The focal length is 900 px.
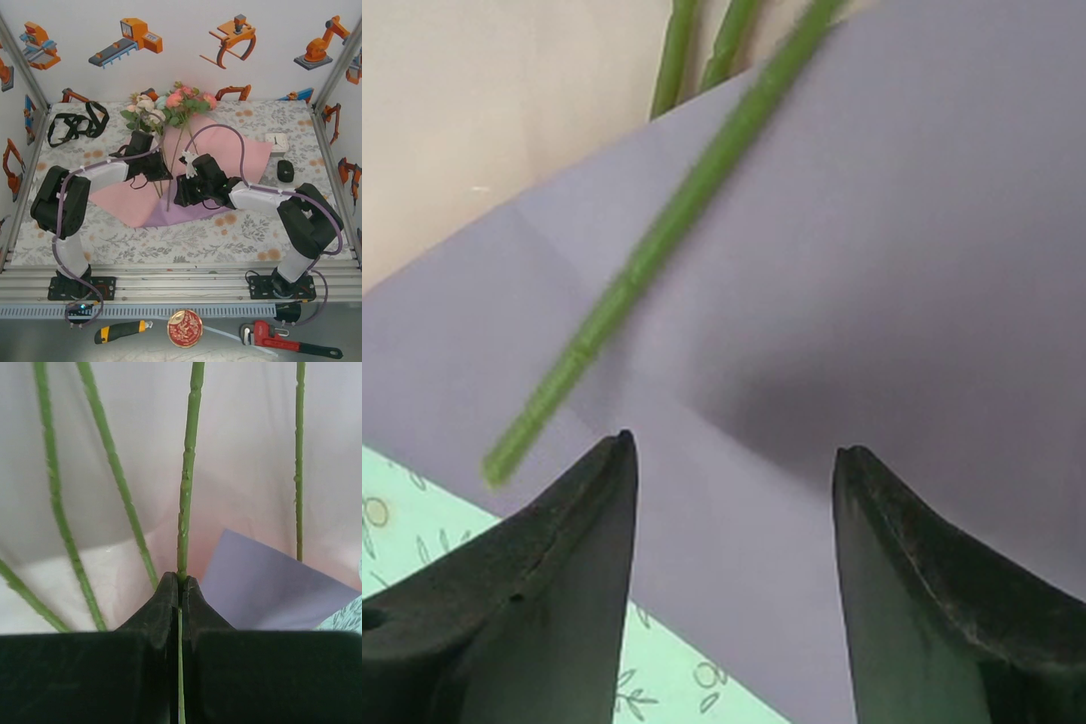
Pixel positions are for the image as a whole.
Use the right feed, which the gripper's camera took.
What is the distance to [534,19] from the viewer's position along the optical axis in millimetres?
207

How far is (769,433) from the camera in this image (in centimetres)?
19.4

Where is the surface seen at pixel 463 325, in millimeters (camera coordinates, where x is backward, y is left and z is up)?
(-227, 65, 9)

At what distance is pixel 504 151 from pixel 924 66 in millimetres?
103

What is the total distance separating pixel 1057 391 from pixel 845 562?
63 mm

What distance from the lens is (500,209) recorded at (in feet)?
0.697

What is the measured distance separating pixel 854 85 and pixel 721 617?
11.9 cm

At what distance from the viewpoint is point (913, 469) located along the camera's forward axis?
0.593 ft

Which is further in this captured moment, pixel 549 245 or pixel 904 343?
pixel 549 245

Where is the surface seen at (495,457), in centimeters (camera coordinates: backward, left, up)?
(-23.0, 5.8, -2.4)

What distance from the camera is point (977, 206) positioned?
165 mm

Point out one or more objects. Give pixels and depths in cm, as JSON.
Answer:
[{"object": "paper", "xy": [1037, 261], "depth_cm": 16.3}]

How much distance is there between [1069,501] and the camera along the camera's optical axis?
0.167 meters

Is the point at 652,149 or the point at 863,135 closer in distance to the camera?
the point at 863,135

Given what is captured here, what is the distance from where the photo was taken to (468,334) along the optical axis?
22.7cm

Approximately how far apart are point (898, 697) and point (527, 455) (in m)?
0.154

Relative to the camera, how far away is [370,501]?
25.1cm

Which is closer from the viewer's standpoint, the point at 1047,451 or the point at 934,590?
the point at 934,590
